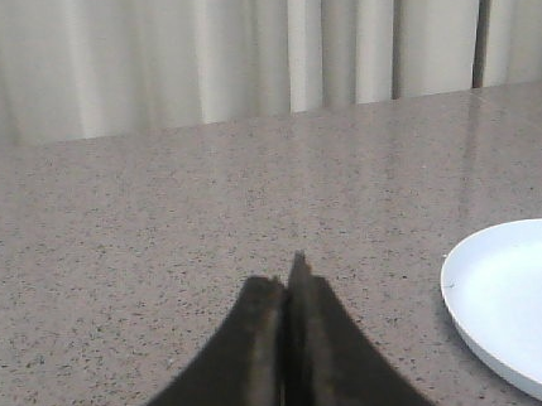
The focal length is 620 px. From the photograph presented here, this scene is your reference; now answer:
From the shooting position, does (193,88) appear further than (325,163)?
Yes

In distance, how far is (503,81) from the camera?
2.684 ft

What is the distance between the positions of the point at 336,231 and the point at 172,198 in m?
0.157

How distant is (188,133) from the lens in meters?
0.700

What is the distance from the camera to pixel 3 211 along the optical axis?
546mm

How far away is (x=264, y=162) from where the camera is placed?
61.6 centimetres

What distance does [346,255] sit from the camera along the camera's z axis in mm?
452

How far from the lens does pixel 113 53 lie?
0.675m

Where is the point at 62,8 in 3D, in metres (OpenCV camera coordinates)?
(-0.212, -0.199, 0.635)

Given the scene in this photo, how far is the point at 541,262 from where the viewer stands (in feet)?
1.380

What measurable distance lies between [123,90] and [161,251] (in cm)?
29.1

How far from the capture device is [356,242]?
1.534 feet

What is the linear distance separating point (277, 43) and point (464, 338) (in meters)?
0.472

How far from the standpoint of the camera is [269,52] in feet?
2.395

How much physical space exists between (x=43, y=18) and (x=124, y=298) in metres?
0.366

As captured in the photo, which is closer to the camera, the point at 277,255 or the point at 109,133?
the point at 277,255

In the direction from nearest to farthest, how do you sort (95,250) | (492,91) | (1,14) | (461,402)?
(461,402), (95,250), (1,14), (492,91)

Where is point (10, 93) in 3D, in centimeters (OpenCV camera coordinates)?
(-28.4, -12.0, 68.5)

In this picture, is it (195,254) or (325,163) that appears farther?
(325,163)

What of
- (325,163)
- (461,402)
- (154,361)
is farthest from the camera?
(325,163)

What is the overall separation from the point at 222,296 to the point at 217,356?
33.0 cm

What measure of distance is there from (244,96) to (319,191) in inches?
9.21

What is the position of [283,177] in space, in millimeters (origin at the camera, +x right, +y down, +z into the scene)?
(12, -24, 583)
